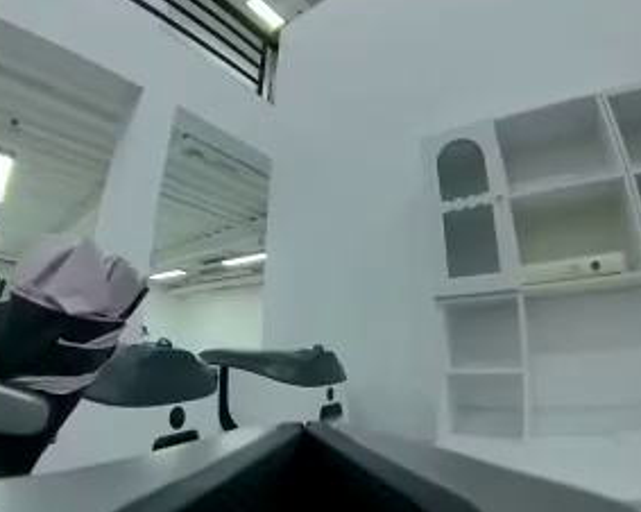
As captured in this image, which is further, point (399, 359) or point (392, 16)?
point (392, 16)

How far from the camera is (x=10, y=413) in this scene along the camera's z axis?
12.9 centimetres

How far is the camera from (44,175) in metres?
2.786

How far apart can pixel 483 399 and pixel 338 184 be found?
1.312 meters

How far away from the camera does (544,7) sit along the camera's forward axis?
1306 mm

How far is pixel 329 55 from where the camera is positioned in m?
2.257

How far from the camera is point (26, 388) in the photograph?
0.477 feet

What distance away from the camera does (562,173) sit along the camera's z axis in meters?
1.191

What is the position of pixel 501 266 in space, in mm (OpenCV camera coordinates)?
(595, 32, 1058)

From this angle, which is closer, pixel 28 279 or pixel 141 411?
pixel 28 279

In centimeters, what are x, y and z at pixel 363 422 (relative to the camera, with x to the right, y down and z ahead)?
(20.8, 77.9, 150.5)

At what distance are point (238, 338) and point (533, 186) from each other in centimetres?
444.7

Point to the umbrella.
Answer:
[80,284]

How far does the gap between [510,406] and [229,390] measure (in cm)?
103.7

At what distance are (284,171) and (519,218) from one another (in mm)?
1515

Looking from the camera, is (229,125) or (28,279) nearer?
(28,279)

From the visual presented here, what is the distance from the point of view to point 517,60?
1371 millimetres

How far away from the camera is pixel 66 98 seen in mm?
1887
